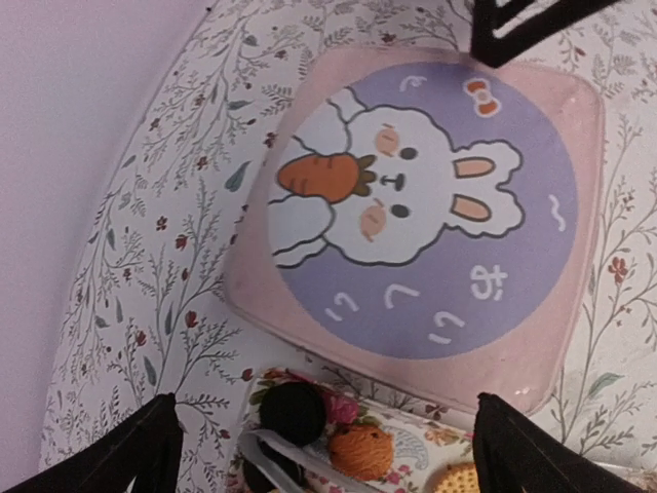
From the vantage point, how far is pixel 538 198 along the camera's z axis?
14.2 centimetres

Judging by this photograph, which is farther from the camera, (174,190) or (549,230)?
(174,190)

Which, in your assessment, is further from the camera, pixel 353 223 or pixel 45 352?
pixel 45 352

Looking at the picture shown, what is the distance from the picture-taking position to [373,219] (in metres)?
0.171

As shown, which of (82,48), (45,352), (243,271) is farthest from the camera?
(45,352)

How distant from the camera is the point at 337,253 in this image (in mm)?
173

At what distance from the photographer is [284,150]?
201 millimetres

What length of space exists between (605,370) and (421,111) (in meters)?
0.192

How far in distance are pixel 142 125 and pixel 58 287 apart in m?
0.248

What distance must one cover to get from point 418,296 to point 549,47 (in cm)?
24.1

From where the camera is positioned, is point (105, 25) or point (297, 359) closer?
point (297, 359)

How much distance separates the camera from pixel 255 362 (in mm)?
250

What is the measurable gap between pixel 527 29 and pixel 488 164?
2.69 inches

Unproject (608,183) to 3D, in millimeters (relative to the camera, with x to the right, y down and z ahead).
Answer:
(190, -39, 181)

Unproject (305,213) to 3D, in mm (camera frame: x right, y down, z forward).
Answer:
(-11, -15, 184)

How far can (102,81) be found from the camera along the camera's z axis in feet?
1.171

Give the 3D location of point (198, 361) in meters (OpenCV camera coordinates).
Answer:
(-0.107, 0.100, 0.271)

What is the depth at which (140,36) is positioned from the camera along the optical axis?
1.231 feet

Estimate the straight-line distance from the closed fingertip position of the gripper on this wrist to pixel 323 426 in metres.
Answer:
0.137

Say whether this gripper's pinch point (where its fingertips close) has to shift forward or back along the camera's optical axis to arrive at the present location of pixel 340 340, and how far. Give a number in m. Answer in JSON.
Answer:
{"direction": "forward", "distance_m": 0.067}

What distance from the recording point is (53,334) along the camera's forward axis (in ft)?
1.246

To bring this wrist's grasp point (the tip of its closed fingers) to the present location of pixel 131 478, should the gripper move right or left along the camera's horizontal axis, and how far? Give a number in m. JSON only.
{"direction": "left", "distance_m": 0.048}

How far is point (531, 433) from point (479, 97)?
0.161 meters

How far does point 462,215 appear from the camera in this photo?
0.156 metres

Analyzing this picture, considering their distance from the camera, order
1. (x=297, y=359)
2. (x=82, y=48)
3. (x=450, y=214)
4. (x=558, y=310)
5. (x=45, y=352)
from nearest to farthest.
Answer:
(x=558, y=310), (x=450, y=214), (x=297, y=359), (x=82, y=48), (x=45, y=352)

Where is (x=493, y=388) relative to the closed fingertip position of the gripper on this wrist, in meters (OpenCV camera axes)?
(0.072, 0.011, 0.036)

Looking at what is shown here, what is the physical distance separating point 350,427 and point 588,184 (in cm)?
19.5
